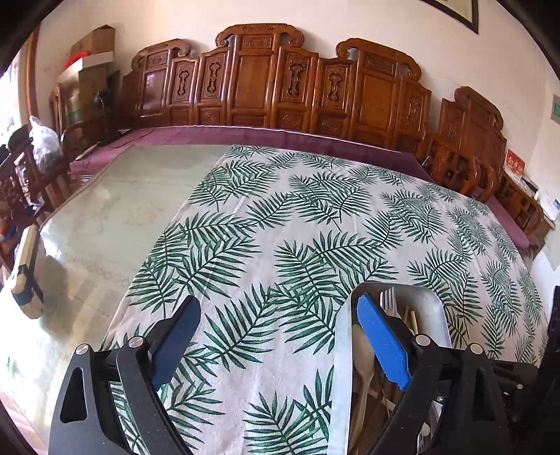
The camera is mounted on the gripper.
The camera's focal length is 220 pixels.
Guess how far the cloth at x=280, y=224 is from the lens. about 0.343m
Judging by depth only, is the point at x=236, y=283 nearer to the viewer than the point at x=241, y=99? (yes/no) yes
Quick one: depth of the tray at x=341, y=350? about 0.178m
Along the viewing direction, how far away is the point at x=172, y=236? about 0.305m
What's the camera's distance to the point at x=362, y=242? about 0.330m
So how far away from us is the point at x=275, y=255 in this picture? about 0.295m
